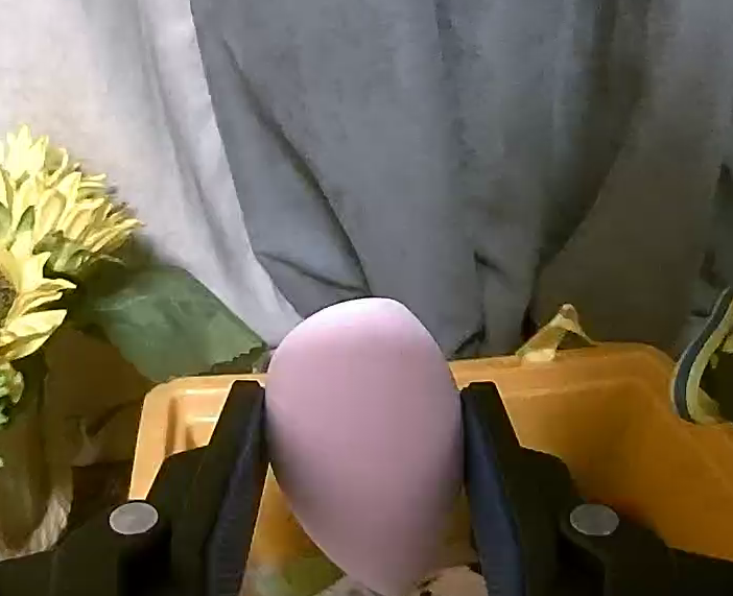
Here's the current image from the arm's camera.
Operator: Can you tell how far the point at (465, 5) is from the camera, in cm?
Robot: about 31.6cm
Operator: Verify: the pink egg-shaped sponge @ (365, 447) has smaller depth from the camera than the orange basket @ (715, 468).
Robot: yes
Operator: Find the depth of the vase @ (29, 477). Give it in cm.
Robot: about 27.7cm
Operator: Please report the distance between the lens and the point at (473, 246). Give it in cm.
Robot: about 40.5cm
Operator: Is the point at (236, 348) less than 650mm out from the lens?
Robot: yes
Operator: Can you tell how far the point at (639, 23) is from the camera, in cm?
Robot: about 30.7cm
